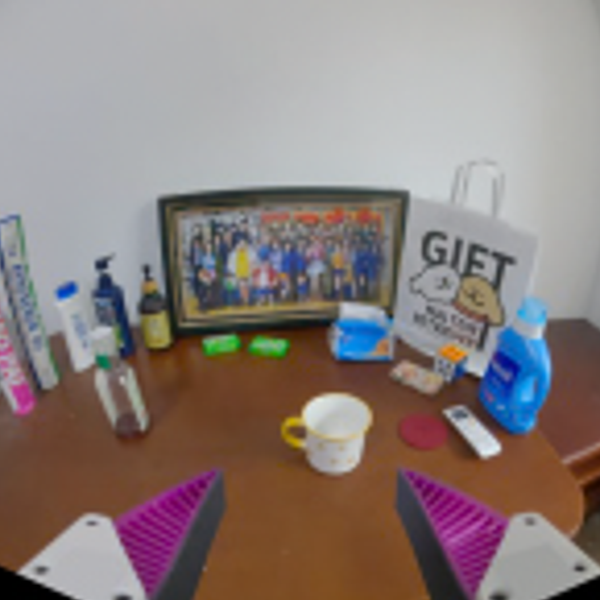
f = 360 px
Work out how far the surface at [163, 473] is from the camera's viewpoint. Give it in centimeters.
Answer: 48.2
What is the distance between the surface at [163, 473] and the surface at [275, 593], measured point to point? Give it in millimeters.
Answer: 257
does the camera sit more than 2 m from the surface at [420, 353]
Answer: No
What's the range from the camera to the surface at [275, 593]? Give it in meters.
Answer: 0.317
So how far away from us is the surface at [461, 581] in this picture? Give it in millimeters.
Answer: 61
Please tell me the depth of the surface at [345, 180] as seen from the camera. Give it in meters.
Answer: 0.870
